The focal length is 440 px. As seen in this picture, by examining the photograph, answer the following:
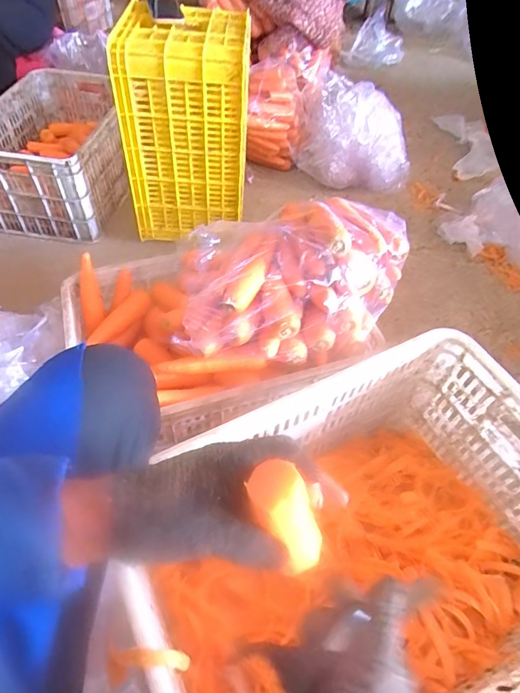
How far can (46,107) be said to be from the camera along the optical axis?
140.8 centimetres

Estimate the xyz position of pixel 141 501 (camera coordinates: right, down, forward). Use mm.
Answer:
(-77, 101, 285)

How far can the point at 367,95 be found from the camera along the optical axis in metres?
1.40

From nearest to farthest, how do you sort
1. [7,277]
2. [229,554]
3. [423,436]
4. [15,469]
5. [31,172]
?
[229,554]
[15,469]
[423,436]
[31,172]
[7,277]

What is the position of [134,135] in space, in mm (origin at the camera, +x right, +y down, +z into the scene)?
(-302, -510, 1061)

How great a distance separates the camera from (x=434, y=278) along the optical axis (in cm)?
132.2

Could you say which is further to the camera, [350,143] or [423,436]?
[350,143]

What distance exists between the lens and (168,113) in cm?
102.4

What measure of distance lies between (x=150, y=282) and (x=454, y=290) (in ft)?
2.99

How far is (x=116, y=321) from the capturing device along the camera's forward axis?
0.84 metres

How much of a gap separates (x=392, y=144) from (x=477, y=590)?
1.26 meters

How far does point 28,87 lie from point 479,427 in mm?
1545

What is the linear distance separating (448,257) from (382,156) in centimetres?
39.4

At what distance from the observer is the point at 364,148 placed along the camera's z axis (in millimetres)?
1415

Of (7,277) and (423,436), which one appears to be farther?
(7,277)

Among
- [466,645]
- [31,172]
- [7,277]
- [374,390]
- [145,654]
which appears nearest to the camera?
[145,654]

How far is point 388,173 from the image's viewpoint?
1485 mm

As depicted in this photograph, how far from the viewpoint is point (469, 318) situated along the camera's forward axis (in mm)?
1248

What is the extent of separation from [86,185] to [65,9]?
145.6 cm

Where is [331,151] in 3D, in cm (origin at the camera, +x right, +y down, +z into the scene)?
(23.6, -64.4, 144.8)

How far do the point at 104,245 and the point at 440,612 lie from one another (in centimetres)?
120.4

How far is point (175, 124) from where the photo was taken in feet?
3.43

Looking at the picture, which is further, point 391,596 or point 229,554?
point 391,596
